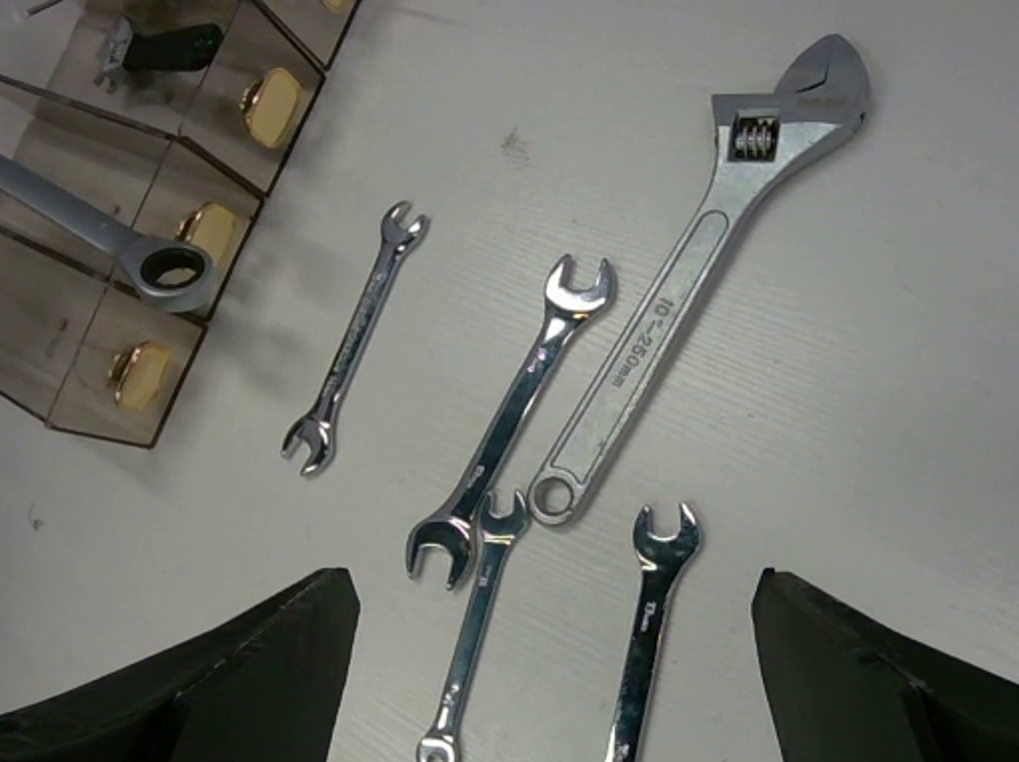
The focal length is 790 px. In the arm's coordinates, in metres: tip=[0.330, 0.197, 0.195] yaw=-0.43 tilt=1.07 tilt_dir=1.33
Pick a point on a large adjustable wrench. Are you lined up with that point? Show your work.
Large adjustable wrench: pixel (707, 261)
Going straight down, the gripper lands at: (706, 609)
Offset right in the image ≈ 0.009 m
Offset up in the image ≈ 0.149 m
Image right, in the arm's axes = (cos(yaw), sin(yaw)) = (cos(-0.43), sin(-0.43)) = (0.909, -0.417)
Image up, in the arm's axes = (-sin(yaw), cos(yaw)) = (0.417, 0.909)
Move = offset right · image right + offset up · image up = 0.009 · (0.909, -0.417) + 0.149 · (0.417, 0.909) = (0.070, 0.132) m
Target = tip + move = (0.330, 0.197) + (0.070, 0.132) = (0.400, 0.329) m
Distance to move = √(0.070² + 0.132²) = 0.149 m
Lined up (within 0.02 m)? 0.149 ≥ 0.02, so no
